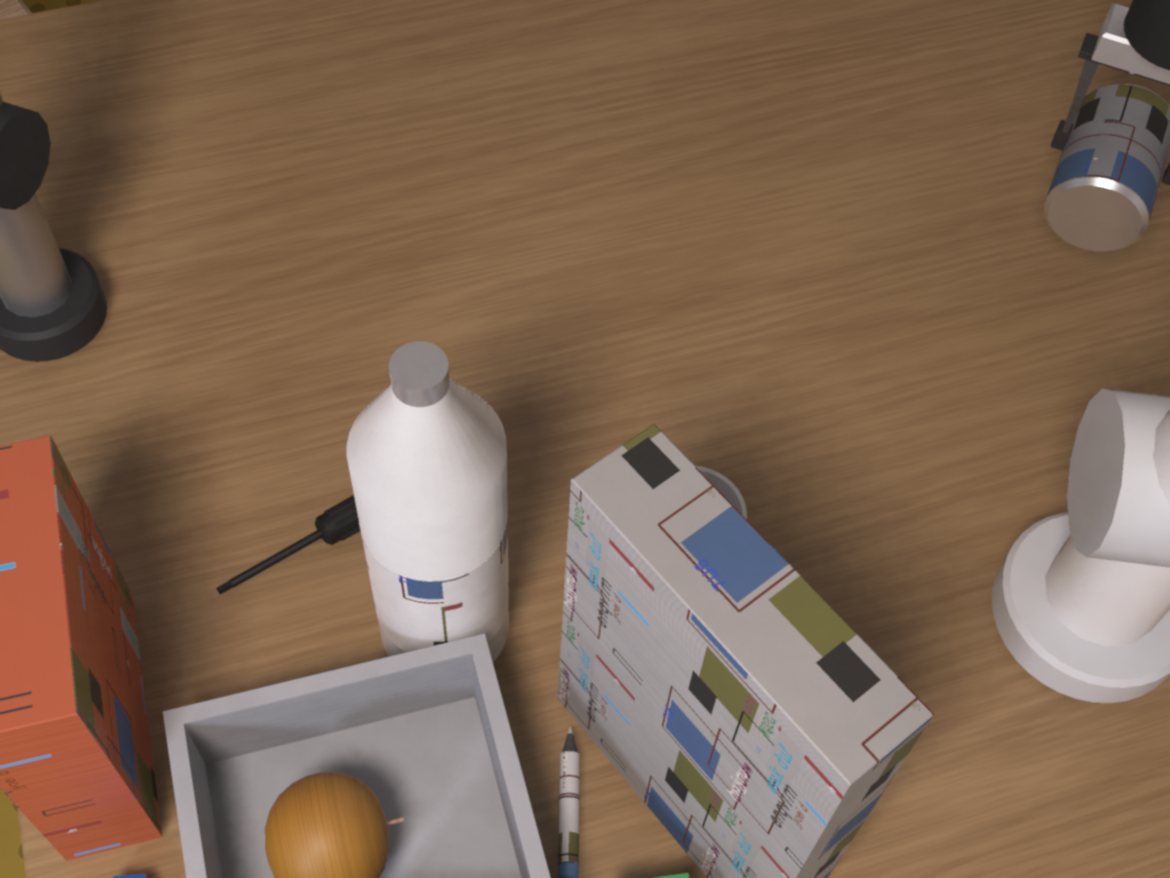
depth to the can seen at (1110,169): 104.7 cm
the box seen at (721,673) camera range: 71.0 cm
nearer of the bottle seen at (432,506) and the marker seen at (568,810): the bottle
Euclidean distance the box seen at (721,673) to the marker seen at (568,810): 26.0 cm
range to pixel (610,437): 109.1 cm
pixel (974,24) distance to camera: 134.2 cm
